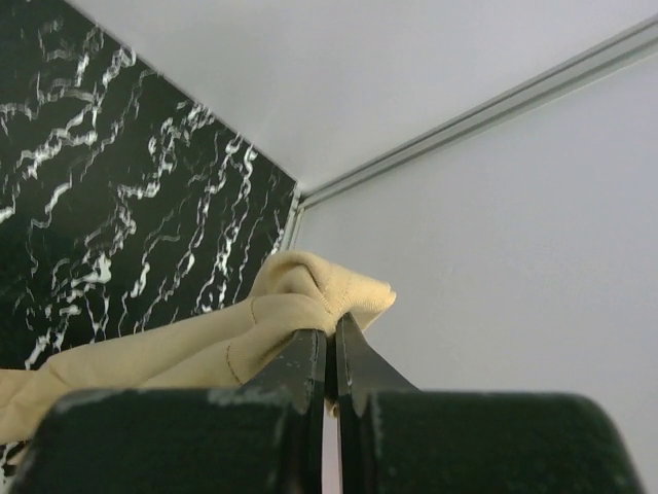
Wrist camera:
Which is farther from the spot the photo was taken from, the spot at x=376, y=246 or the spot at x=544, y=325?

spot at x=376, y=246

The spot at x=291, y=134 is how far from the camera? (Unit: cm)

75.8

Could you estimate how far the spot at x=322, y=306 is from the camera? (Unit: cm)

12.2

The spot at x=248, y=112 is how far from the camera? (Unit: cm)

73.1

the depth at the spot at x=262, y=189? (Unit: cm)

78.7

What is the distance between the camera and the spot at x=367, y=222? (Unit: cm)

72.1

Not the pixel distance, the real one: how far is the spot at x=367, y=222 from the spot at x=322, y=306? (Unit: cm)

60.6

